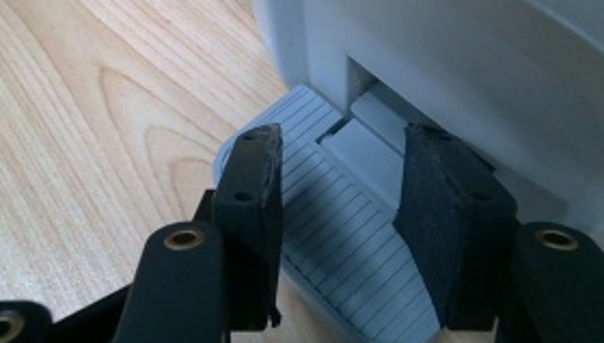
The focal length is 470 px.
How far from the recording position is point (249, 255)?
2.94 inches

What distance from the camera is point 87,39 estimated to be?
16.7 centimetres

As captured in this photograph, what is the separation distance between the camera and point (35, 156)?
0.473 ft

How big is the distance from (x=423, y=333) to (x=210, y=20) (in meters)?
0.126

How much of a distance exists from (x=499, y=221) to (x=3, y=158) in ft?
0.470

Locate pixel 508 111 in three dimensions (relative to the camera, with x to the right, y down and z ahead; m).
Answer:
(0.032, -0.009, 0.072)

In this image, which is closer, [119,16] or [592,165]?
[592,165]

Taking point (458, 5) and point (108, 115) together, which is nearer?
point (458, 5)

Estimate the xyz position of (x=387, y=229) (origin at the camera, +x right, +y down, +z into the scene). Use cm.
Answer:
(1.9, 1.3, 10.3)

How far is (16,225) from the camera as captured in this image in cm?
13.4

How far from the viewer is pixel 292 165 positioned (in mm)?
117

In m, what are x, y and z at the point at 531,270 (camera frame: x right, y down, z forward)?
(0.031, 0.013, 0.063)

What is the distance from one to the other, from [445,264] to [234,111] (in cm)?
8.9

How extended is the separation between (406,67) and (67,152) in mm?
110

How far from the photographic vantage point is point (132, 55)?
0.162 metres

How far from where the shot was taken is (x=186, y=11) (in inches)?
6.70

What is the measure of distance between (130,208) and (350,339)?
7.2 centimetres

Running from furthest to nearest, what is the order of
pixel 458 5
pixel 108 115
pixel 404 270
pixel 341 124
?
pixel 108 115
pixel 341 124
pixel 404 270
pixel 458 5

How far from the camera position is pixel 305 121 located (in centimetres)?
12.2

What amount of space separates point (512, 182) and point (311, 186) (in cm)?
4.6

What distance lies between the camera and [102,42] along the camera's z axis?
0.166m

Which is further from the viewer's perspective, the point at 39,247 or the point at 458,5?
the point at 39,247

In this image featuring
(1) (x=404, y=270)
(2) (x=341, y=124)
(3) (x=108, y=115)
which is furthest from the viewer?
(3) (x=108, y=115)
